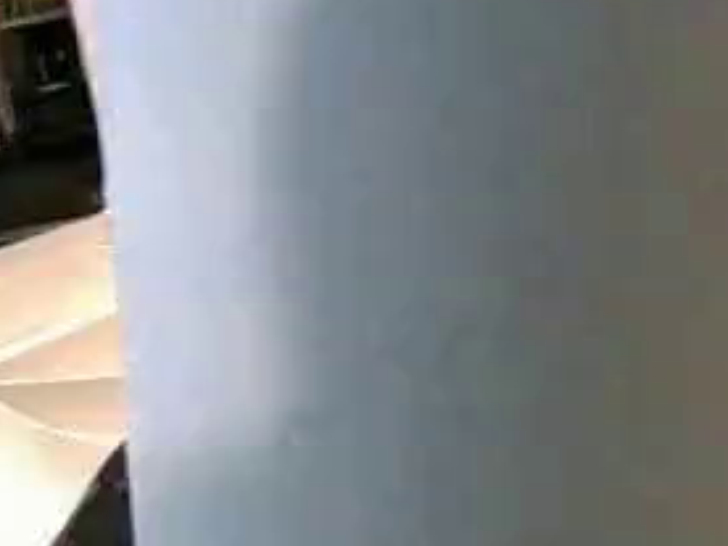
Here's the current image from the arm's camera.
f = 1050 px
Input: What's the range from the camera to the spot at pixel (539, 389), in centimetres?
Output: 4.8 cm
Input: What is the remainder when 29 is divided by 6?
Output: The remainder is 5
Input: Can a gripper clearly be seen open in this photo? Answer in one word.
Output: No
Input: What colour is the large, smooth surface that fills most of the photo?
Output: It is a pale bluish grey, turning darker and browner towards the right.
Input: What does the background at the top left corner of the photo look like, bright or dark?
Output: Mostly dark
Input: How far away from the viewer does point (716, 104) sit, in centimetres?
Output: 4.6 cm
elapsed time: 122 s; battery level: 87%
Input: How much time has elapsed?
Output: The elapsed time is 122 s.
